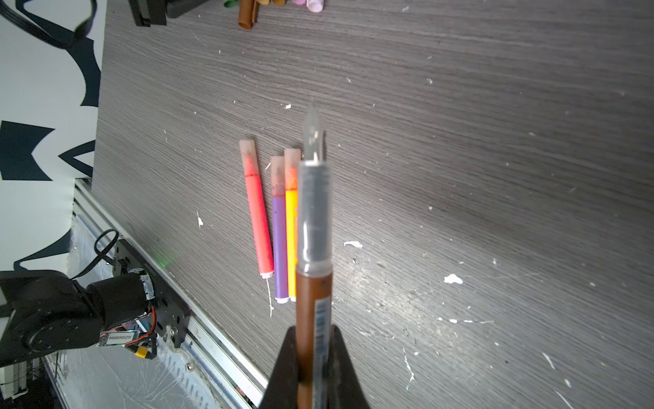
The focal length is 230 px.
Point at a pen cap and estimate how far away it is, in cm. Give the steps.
Position in the image: (248, 154)
Endpoints: (246, 139), (251, 175)
Apparent size = sqrt((251 - 246)^2 + (175 - 139)^2) = 36 px
True size: about 3.5 cm
Depth = focal length * true size / apparent size = 230 * 3.5 / 36 = 22.4 cm
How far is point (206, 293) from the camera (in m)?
0.298
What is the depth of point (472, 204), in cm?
15.4
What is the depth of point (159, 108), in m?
0.320
